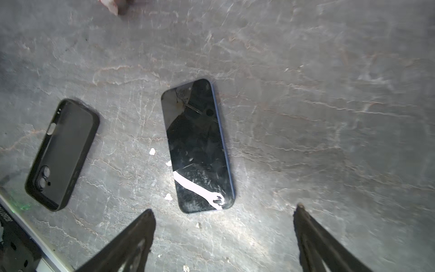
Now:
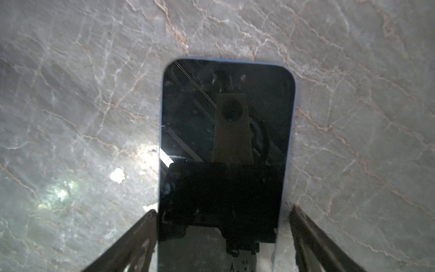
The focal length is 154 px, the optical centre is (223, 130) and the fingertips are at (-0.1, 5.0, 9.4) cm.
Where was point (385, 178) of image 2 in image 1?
[275, 109]
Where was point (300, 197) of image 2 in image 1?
[236, 133]
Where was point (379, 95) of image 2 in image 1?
[255, 72]
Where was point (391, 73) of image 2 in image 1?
[256, 61]
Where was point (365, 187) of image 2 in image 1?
[266, 117]
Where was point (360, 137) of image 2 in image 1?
[254, 94]
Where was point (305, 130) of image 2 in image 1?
[227, 100]
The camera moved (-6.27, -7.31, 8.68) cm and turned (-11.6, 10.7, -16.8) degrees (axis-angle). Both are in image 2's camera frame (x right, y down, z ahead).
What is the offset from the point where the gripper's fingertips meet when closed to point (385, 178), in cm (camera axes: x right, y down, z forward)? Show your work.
In image 1: (275, 109)
Lens distortion: small
Corrected for the turn = (275, 109) rotated by (11.6, -10.7, 16.8) degrees = (254, 90)
Shift in x = 254 − 385 = -131 px
Pixels from centre = 254 − 223 = 31 px
Depth = (focal length × move right − pixels from centre × move ahead) / shift = (154 × (-6.27) − 31 × 8.68) / (-131) = (-965.58 − 269.08) / (-131) = -1234.66 / (-131) = 9.4 cm
Right of the camera ≈ 9.9 cm
Down from the camera ≈ 2.8 cm
Offset = (right, down, depth) − fingertips = (9.9, 2.8, 9.4) − (-0.1, 5.0, 9.4) = (10.0, -2.2, 0.0) cm
Between the fingers? no
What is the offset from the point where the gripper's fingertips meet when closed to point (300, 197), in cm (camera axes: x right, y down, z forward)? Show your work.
In image 1: (236, 133)
Lens distortion: small
Corrected for the turn = (236, 133) rotated by (11.6, -10.7, 16.8) degrees = (211, 101)
Shift in y = 101 − 197 = -96 px
Pixels from centre = 101 − 130 = -29 px
Depth = (focal length × move down − pixels from centre × move ahead) / shift = (154 × (-7.31) − (-29) × 8.68) / (-96) = (-1125.74 − (-251.72)) / (-96) = -874.02 / (-96) = 9.1 cm
Right of the camera ≈ 4.6 cm
Down from the camera ≈ 3.7 cm
Offset = (right, down, depth) − fingertips = (4.6, 3.7, 9.1) − (-0.1, 5.0, 9.4) = (4.7, -1.3, -0.3) cm
Between the fingers? maybe
